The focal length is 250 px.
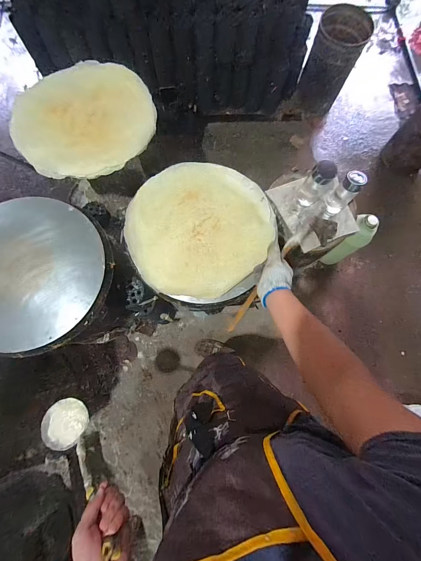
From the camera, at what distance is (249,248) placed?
2.126 feet

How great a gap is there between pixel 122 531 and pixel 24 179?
2.034 meters

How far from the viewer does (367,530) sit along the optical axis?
174 mm

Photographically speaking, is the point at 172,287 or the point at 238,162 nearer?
the point at 172,287

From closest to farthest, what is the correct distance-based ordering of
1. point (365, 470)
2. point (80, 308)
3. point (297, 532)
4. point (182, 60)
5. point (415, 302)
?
point (297, 532)
point (365, 470)
point (80, 308)
point (182, 60)
point (415, 302)

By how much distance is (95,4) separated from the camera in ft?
4.135

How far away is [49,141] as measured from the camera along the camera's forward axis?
70.2 cm

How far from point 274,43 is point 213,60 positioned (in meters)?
0.341

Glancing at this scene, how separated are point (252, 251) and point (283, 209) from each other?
50.6cm

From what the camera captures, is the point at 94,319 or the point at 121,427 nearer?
the point at 94,319

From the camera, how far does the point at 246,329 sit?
1395mm

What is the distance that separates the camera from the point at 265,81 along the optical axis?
152.3cm

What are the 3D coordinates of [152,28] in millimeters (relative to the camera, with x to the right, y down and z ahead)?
(-301, -1313, 1320)

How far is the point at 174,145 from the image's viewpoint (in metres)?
1.494

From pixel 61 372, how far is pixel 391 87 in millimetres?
2849

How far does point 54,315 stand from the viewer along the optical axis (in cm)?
59.9

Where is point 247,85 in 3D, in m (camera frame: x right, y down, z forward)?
(0.221, -1.180, 1.533)

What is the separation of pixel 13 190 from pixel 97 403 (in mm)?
1476

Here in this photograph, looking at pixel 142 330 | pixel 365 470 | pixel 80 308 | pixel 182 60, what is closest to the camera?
pixel 365 470

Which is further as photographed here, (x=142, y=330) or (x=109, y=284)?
(x=142, y=330)

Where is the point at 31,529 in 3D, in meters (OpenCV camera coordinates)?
(-0.514, 0.715, 0.729)

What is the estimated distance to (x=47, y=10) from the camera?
1.238 metres

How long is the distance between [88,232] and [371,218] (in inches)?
46.19
